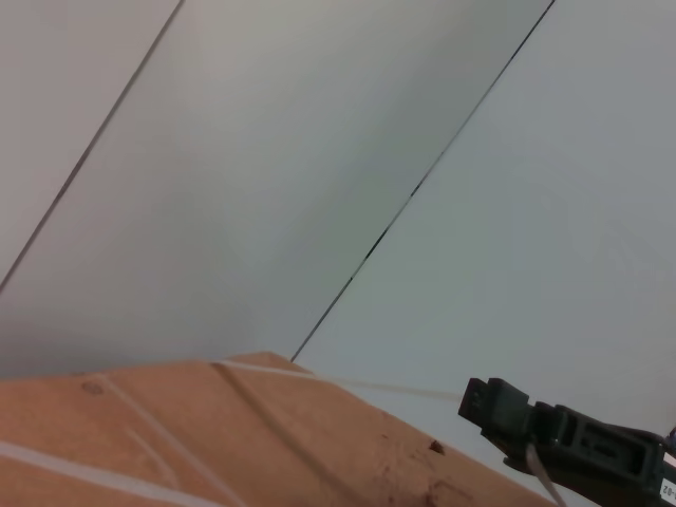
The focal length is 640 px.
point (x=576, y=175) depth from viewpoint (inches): 27.6
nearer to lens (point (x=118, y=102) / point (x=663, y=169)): point (x=118, y=102)
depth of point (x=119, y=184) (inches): 23.4
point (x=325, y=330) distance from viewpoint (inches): 31.5
